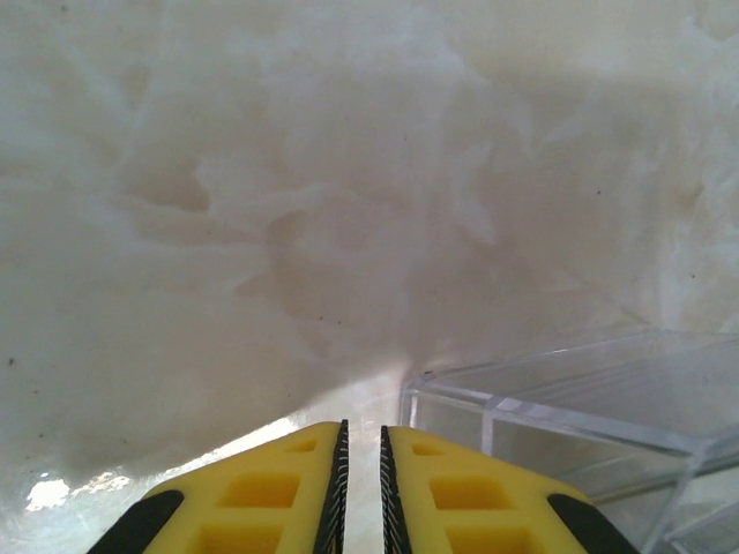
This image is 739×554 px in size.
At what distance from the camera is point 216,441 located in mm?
96

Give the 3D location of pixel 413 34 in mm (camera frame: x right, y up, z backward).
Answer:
(11, 50, -92)

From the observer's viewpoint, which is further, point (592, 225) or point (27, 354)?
point (592, 225)

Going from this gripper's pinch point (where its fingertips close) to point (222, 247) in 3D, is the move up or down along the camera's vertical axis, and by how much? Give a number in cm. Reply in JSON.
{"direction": "up", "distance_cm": 4.1}

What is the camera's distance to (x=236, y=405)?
9.6 cm

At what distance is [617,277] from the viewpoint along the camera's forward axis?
0.14m

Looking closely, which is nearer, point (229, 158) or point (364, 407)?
point (229, 158)

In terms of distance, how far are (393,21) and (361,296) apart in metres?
0.06

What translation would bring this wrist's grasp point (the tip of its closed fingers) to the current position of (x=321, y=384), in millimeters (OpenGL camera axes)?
(-10, 11, -9)

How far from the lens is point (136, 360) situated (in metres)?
0.09

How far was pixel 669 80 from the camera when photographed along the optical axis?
12.6cm

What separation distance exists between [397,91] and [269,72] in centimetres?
2.7

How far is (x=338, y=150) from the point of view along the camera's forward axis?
0.09 metres

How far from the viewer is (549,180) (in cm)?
11.7

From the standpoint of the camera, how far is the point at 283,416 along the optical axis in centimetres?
10.1

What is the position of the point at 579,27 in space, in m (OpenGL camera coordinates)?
(0.053, 0.061, -0.109)

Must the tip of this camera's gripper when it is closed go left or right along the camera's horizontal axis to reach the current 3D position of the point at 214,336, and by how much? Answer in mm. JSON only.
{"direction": "left", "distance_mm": 30}

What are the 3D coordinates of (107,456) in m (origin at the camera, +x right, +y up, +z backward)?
(-0.049, -0.034, -0.087)

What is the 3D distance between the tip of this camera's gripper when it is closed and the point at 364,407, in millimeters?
16

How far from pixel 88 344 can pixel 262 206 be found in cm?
4.0

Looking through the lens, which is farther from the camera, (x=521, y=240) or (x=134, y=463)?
(x=521, y=240)

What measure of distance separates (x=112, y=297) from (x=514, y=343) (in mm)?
99

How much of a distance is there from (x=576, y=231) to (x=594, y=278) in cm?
1.8

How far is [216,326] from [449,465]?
5.1cm

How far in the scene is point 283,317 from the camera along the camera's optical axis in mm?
95
